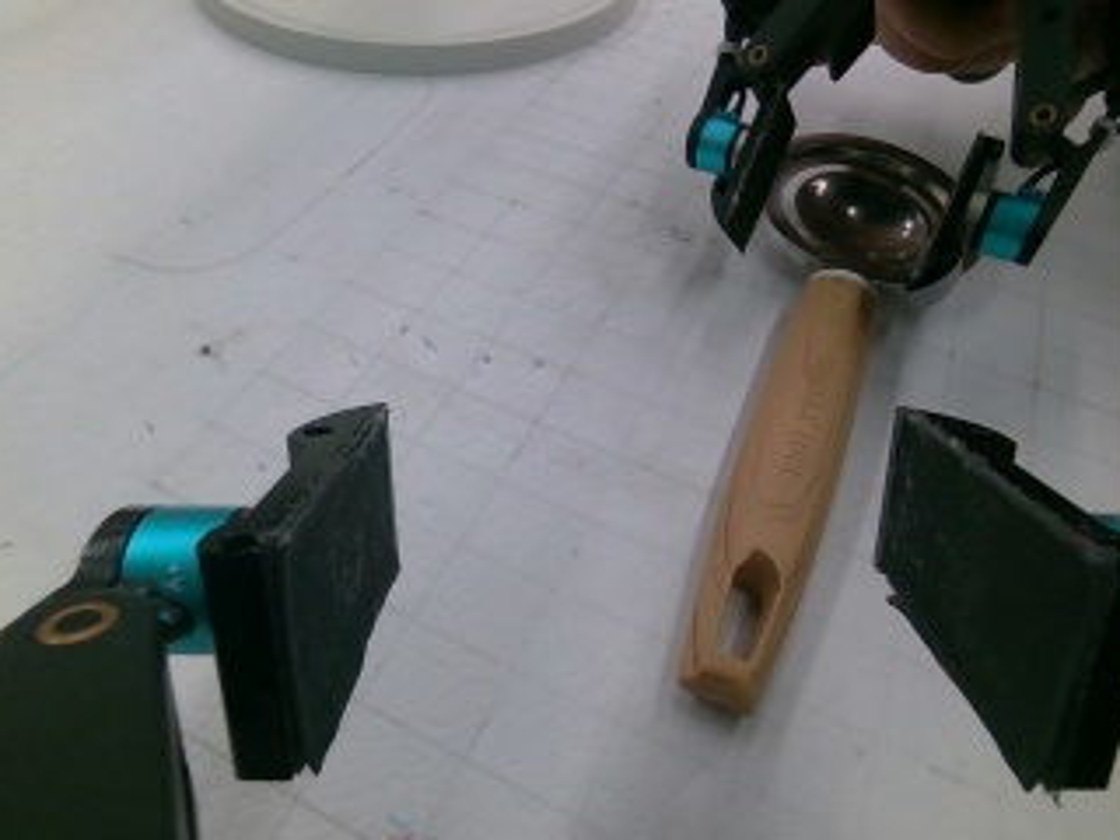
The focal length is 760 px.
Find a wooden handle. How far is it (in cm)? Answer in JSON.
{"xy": [782, 481], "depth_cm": 16.6}
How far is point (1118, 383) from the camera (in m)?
0.22
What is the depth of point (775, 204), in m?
0.24
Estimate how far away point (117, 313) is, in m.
0.21
